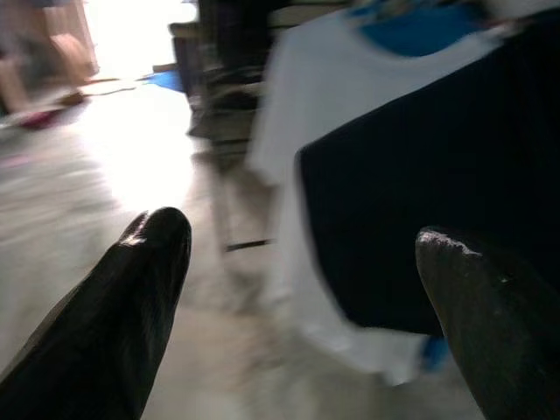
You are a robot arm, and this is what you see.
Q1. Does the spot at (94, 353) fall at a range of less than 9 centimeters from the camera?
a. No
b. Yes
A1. b

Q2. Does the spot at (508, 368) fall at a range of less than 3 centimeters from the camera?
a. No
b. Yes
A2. a

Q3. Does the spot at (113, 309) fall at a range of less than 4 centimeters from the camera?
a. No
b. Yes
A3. a

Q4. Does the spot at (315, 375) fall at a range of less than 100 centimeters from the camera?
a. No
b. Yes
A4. b

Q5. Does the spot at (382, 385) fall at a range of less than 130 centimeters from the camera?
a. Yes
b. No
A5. a

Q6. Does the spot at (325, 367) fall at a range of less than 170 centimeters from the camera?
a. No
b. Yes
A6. b

